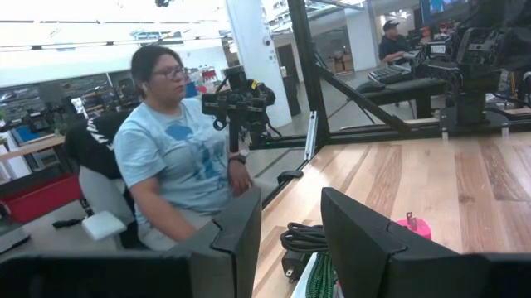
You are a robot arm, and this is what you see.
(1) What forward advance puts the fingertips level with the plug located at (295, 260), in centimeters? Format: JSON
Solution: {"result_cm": 16.6}
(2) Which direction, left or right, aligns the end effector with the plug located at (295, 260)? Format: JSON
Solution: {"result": "right"}
